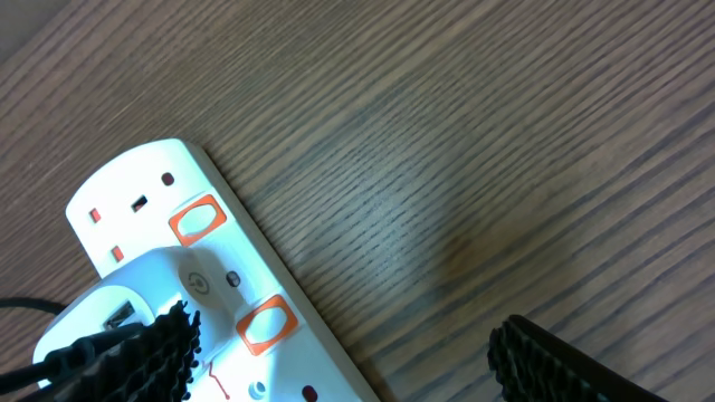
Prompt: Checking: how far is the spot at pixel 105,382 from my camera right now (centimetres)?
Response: It's 6.2 centimetres away.

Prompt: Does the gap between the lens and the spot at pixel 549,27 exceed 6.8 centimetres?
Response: Yes.

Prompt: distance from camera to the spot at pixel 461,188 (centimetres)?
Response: Estimated at 16.3 centimetres.

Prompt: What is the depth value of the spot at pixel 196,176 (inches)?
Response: 6.5 inches, roughly.

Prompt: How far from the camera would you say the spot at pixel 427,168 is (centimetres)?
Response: The camera is 16.7 centimetres from the spot at pixel 427,168.

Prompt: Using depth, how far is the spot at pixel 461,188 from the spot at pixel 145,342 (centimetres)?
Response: About 13.2 centimetres.

